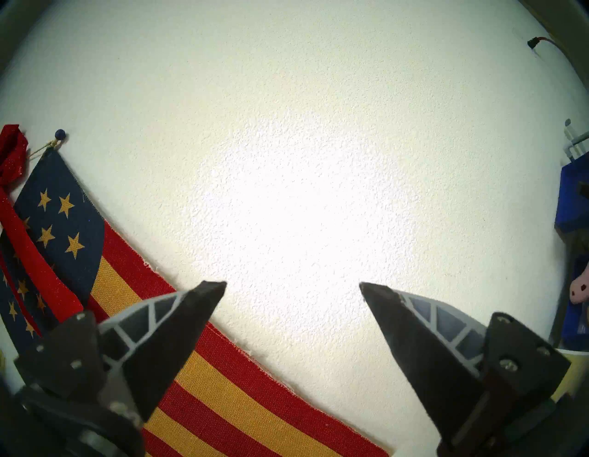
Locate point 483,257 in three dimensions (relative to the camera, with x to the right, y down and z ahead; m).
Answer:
(0.296, 0.047, 0.309)

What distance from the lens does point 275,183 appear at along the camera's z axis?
0.303 m

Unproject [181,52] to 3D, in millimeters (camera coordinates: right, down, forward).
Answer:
(-187, -293, 324)

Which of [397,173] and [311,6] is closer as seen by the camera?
[397,173]

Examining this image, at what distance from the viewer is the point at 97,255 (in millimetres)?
261

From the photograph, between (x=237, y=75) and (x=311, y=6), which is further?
(x=311, y=6)

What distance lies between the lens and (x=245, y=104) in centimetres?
31.7

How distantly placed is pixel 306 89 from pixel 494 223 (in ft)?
1.216

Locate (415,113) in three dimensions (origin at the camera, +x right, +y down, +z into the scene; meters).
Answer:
(0.198, -0.184, 0.337)

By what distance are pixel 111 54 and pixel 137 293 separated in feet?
1.421

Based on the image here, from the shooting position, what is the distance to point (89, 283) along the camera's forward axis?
255 mm

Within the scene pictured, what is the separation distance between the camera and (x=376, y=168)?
0.317 meters

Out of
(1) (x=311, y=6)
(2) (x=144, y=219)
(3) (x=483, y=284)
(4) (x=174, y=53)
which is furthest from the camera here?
(1) (x=311, y=6)

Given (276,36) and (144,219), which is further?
(276,36)

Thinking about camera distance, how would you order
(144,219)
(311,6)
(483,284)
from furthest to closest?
1. (311,6)
2. (483,284)
3. (144,219)

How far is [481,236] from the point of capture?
313 millimetres

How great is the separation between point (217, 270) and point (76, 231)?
8.47 inches

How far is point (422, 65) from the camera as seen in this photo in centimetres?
35.6

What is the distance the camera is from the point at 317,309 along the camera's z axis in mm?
283

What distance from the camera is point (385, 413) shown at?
0.267 meters

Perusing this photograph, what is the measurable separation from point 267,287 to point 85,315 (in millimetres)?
237

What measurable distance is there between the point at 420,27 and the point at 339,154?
381 mm

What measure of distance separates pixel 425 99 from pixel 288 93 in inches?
9.15
